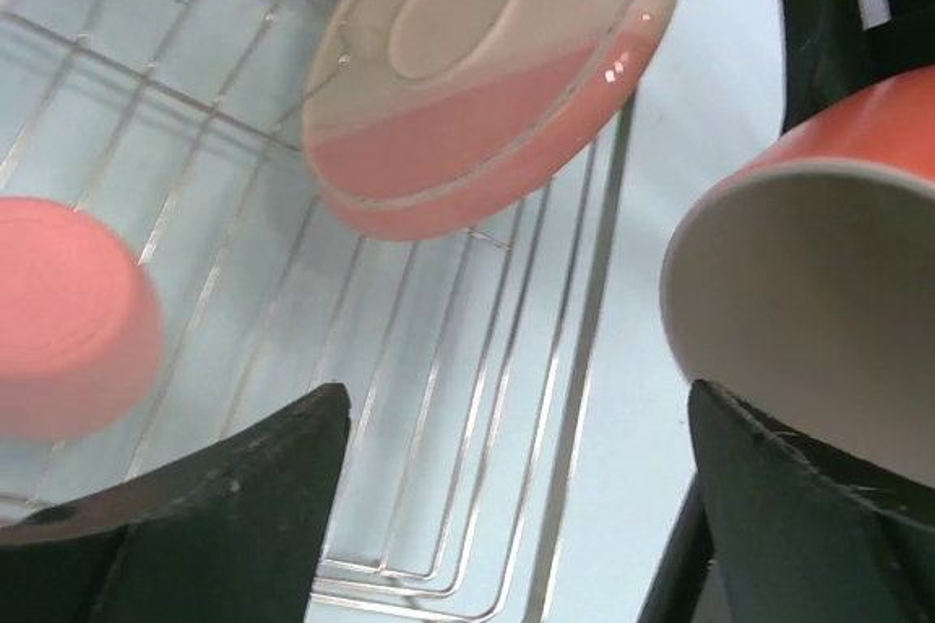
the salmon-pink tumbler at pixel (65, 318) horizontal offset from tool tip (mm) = 128 left
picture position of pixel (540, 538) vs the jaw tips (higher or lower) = lower
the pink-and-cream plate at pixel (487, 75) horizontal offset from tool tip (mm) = 12 left
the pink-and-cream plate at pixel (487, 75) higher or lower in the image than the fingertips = higher
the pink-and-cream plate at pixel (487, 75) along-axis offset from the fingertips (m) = 0.154
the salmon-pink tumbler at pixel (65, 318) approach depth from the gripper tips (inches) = 1.3
